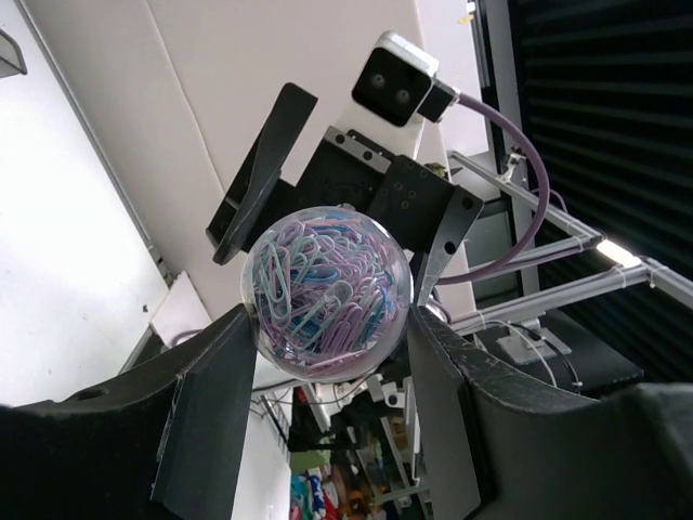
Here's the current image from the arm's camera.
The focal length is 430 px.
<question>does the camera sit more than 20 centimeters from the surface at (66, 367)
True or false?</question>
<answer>True.</answer>
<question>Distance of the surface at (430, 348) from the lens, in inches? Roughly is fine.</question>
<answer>Somewhere near 4 inches.</answer>
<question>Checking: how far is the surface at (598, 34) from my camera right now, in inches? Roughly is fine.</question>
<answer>Somewhere near 113 inches.</answer>
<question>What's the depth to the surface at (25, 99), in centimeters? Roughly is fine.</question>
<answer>It's about 53 centimeters away.</answer>
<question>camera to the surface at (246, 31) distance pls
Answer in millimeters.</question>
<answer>About 657 millimeters.</answer>
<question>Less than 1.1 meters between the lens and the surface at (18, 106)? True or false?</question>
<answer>True.</answer>
